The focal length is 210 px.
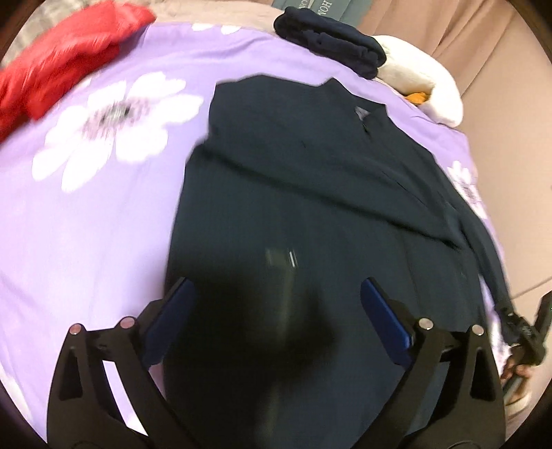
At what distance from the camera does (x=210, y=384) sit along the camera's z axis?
11.5cm

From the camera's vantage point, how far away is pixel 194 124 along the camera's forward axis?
256 mm

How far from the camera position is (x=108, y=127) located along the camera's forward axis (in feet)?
0.689

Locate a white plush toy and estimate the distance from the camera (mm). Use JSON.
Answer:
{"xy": [424, 86], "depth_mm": 477}

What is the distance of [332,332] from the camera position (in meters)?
0.161

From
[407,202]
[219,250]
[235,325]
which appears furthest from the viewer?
[407,202]

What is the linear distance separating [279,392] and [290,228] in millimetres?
147

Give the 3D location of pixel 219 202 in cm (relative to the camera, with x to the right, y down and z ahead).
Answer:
(-5.1, -1.6, 19.1)

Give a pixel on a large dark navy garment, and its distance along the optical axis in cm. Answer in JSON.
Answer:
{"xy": [311, 193], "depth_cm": 22.5}

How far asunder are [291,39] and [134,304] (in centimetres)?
66.3

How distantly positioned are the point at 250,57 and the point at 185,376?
566 millimetres

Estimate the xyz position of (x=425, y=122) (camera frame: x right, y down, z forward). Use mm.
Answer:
(489, -318, 512)

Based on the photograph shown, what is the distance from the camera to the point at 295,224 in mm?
203

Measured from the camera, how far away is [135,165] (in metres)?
0.200

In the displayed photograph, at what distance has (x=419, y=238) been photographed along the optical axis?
0.803 feet

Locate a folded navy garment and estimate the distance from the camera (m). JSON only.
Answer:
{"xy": [331, 41], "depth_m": 0.378}

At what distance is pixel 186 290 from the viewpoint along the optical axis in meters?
0.101

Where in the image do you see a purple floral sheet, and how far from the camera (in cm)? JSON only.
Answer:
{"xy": [104, 214], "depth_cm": 16.2}

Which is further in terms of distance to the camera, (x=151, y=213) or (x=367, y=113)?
(x=367, y=113)

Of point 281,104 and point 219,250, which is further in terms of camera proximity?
point 281,104

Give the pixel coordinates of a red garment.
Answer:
(59,66)

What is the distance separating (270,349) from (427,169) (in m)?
0.463
